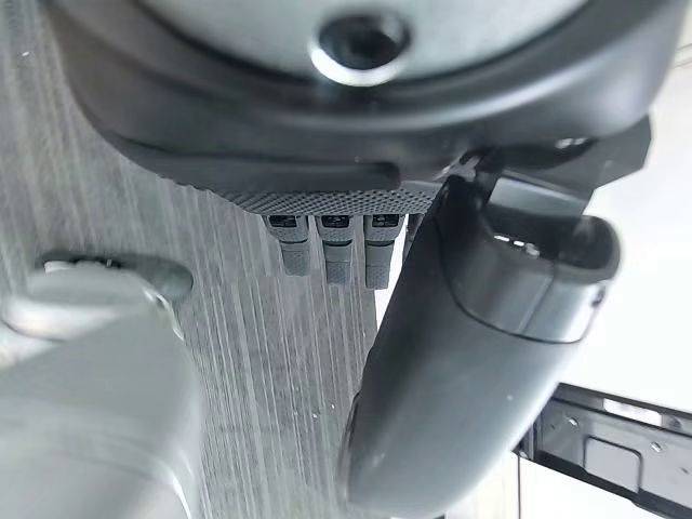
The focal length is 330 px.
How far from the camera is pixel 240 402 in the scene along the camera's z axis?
0.627 metres

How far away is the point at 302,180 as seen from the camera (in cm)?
7.1

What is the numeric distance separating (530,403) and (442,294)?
0.101ft

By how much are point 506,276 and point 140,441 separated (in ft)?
0.679

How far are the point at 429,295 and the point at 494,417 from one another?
0.102 ft

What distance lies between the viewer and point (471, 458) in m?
0.077

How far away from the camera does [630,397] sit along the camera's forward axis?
0.413 m

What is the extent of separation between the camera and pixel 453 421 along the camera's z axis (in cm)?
7.4

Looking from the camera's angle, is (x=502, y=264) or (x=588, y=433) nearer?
(x=502, y=264)

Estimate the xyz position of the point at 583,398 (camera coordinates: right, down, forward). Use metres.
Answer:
(0.307, 0.175, 0.454)

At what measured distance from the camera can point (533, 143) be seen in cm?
5.5

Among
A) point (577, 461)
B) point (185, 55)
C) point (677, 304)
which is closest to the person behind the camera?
point (185, 55)

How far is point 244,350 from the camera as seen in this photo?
62.3 centimetres

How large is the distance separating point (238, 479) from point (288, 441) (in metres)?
0.111

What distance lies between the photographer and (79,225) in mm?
460

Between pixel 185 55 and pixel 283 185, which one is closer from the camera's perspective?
pixel 185 55

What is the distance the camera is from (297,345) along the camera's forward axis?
27.17 inches

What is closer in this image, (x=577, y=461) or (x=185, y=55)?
(x=185, y=55)

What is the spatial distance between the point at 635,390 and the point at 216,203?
0.667 m

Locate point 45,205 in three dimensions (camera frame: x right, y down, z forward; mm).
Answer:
(-428, -90, 439)

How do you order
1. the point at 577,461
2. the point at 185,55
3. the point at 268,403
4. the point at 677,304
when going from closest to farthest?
1. the point at 185,55
2. the point at 677,304
3. the point at 577,461
4. the point at 268,403

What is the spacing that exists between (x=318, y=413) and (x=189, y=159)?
759 mm

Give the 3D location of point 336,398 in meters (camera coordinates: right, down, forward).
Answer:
(-0.059, 0.295, 0.765)
